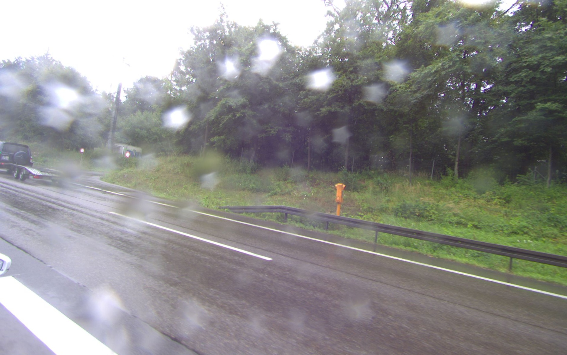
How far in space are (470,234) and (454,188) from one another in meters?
4.77

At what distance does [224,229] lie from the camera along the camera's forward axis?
8.98m

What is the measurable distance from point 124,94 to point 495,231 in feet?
256

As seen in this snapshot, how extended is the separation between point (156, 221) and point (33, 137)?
157 feet

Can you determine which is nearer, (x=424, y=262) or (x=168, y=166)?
(x=424, y=262)

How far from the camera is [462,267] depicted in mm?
9402

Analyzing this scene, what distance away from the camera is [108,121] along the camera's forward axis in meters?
55.0

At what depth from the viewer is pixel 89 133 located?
52.3 metres

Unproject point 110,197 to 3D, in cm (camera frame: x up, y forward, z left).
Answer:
(-51, 1325, 791)

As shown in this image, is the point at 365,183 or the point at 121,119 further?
the point at 121,119

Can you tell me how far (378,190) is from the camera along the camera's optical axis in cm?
1610

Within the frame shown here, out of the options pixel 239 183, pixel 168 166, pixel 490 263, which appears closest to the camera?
pixel 490 263

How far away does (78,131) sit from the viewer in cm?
4300

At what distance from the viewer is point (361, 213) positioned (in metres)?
14.2

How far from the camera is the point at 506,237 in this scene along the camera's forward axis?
35.5 ft

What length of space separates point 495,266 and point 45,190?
746 inches

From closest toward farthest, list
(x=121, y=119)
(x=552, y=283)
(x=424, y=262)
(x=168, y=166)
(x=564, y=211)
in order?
(x=552, y=283), (x=424, y=262), (x=564, y=211), (x=168, y=166), (x=121, y=119)

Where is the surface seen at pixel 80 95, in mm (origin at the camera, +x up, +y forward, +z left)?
(12898, 43716, 30648)

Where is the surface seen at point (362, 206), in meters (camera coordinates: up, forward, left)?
(-1.00, 14.73, -3.92)

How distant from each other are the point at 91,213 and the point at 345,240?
27.6 feet

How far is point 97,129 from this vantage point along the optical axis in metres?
53.2

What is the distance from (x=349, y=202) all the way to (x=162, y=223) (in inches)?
384
